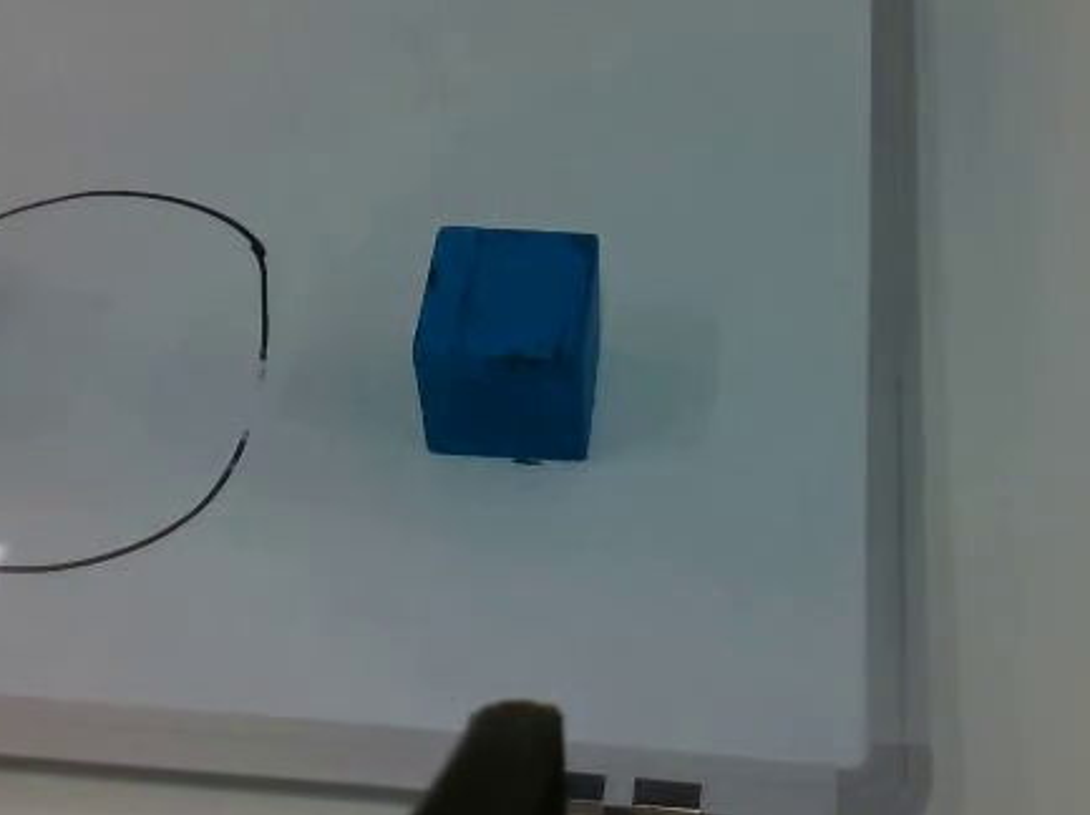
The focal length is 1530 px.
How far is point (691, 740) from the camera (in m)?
0.401
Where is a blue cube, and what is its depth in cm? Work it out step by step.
Location: (507, 340)
Edges: (499, 455), (512, 229)
Apparent size = sqrt((512 - 499)^2 + (455 - 229)^2) = 226 px
True size: about 6.7 cm
Distance = focal length * true size / apparent size = 1530 * 6.7 / 226 = 45.4 cm
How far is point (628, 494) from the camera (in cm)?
45.2
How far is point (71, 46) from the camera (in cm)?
59.4
